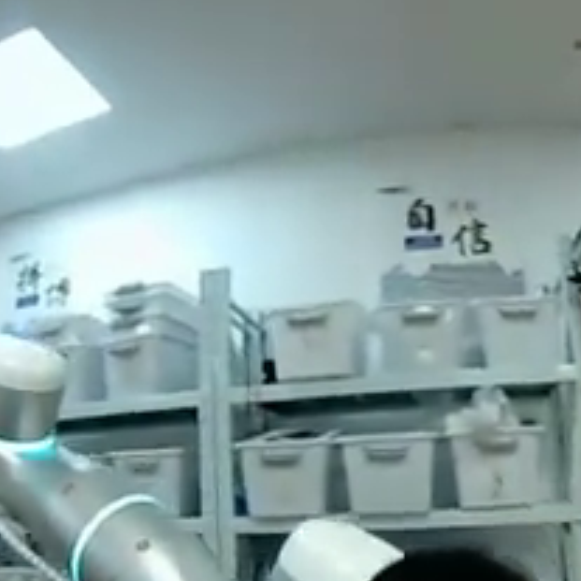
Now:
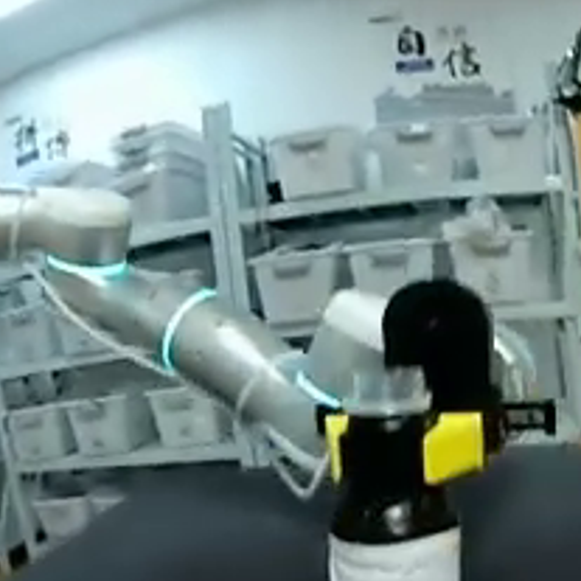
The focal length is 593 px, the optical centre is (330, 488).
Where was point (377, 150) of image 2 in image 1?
[380, 331]
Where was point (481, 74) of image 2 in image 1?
[491, 252]
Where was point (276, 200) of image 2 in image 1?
[270, 380]
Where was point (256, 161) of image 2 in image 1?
[254, 335]
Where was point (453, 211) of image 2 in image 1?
[457, 403]
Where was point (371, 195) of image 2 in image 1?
[371, 381]
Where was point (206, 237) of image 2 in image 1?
[193, 413]
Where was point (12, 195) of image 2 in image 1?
out of view
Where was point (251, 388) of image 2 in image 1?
out of view
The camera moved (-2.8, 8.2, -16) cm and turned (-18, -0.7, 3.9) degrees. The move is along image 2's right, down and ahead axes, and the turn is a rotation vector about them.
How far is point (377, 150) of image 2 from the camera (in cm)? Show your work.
Match in image 1: (380, 331)
Lens distortion: too large to triangulate
Depth by eye: about 176.2 cm
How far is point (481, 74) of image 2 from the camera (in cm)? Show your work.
Match in image 1: (491, 252)
Lens distortion: too large to triangulate
Depth by eye: about 192.6 cm
